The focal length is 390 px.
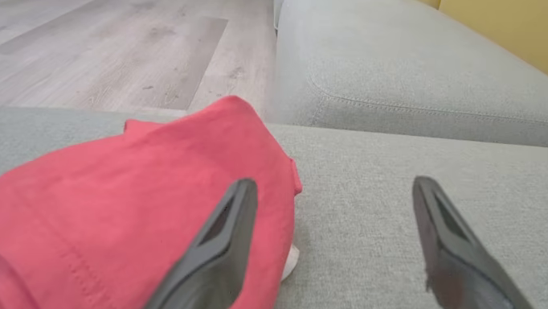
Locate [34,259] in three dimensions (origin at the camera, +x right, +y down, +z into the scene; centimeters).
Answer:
(-7.2, 3.2, 12.9)

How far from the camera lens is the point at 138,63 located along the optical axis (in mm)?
1513

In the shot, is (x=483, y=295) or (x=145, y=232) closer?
(x=483, y=295)

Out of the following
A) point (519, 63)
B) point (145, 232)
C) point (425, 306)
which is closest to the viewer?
point (145, 232)

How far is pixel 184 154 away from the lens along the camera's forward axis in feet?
0.624

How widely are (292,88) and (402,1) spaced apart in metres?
0.831

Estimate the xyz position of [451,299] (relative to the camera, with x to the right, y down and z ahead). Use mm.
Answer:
(37, 31, 77)

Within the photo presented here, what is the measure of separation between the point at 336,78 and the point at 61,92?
0.965m

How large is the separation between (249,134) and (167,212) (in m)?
0.058

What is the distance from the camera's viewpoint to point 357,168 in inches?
11.94

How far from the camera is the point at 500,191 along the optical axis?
284 mm

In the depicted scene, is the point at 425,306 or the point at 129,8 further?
the point at 129,8

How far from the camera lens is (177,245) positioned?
15.4 centimetres

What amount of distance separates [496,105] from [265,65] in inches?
45.85

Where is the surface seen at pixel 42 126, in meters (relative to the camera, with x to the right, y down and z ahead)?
(-0.190, -0.023, 0.354)

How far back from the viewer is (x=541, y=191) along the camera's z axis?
0.290m

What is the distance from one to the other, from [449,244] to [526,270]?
0.585ft

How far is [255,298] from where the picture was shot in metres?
0.161

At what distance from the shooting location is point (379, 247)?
0.223 m

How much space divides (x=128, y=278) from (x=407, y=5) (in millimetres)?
1250

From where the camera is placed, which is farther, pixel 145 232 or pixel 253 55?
pixel 253 55

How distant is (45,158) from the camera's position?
0.642 feet

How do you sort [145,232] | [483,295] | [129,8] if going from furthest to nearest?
[129,8], [145,232], [483,295]
